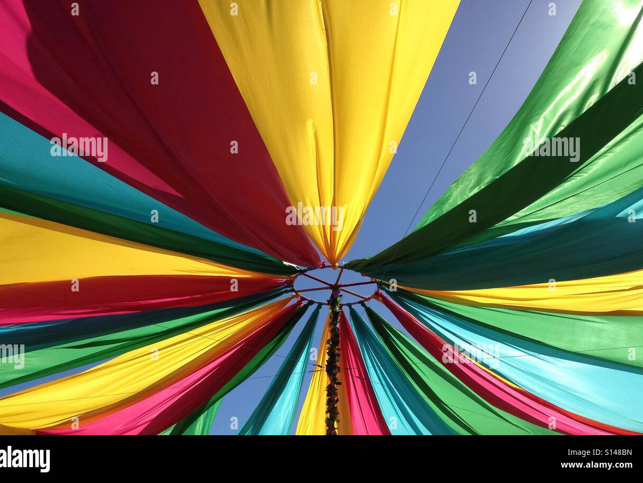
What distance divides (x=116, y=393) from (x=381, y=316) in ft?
6.66

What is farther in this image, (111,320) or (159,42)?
(111,320)

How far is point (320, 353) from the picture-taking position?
429 cm

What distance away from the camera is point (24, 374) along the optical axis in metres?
3.24

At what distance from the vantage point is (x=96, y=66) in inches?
84.0

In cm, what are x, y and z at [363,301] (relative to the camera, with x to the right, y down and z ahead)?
(32, 45, 372)

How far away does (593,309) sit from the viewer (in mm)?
3060

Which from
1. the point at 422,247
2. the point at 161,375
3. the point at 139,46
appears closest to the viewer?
the point at 139,46

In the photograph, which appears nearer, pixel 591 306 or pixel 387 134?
pixel 387 134

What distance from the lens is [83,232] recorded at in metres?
2.68

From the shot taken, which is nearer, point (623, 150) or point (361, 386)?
point (623, 150)

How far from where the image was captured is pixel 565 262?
2656 mm

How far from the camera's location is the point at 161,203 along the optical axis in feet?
8.55

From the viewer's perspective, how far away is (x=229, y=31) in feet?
7.04

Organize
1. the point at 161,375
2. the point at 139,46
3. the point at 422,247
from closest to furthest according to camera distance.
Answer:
the point at 139,46 → the point at 422,247 → the point at 161,375

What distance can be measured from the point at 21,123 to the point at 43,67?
1.11ft

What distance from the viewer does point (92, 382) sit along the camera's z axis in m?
3.48

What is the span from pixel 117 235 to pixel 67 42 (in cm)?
103

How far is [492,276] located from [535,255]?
0.25 metres

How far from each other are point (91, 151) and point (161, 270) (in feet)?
2.71

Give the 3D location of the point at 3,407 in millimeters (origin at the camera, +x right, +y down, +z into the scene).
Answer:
(-2205, 1148, 3370)

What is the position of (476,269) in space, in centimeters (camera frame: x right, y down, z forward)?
(86, 15, 273)

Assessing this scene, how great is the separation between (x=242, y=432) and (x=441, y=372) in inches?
78.8
